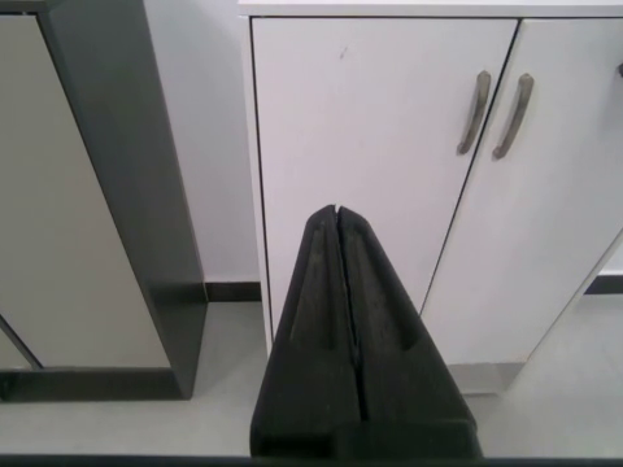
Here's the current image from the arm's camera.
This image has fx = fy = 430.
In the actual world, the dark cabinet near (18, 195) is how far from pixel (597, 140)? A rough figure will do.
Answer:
76 cm
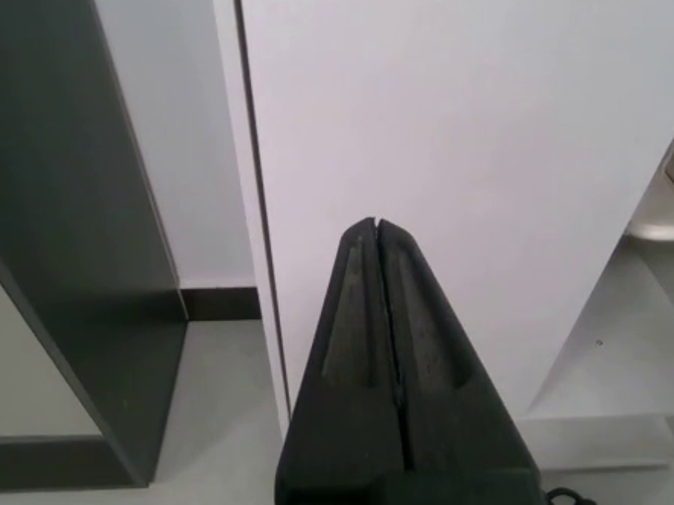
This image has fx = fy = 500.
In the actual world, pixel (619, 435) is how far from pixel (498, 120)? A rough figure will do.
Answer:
57 cm
